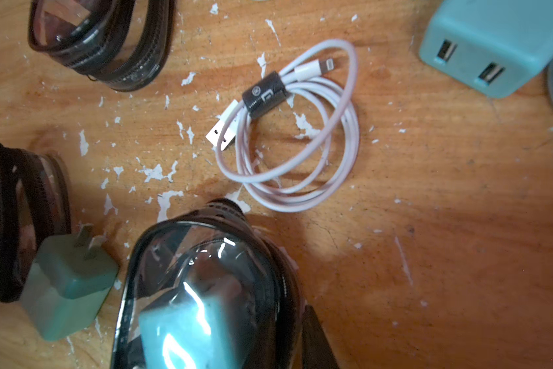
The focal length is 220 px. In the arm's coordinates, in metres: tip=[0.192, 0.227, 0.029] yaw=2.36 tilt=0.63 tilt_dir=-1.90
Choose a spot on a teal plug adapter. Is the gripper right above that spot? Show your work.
Teal plug adapter: at (491, 43)
Spot straight below the gripper: (292, 318)
Offset right in the image ≈ 0.075 m
Offset up in the image ≈ 0.097 m
Image right, in the arm's axes = (cos(yaw), sin(yaw)) = (cos(2.36), sin(2.36)) = (-0.710, 0.704)
Image up, in the arm's axes = (-sin(yaw), cos(yaw)) = (-0.704, -0.710)
Move = offset right × image right + offset up × image up = 0.075 × (-0.710, 0.704) + 0.097 × (-0.704, -0.710) = (-0.122, -0.016) m
Goal = tip + move = (0.192, 0.227) + (-0.122, -0.016) = (0.070, 0.211) m
Distance to move = √((-0.122)² + (-0.016)²) = 0.123 m
Lined up (within 0.02 m)? 0.123 ≥ 0.02, so no
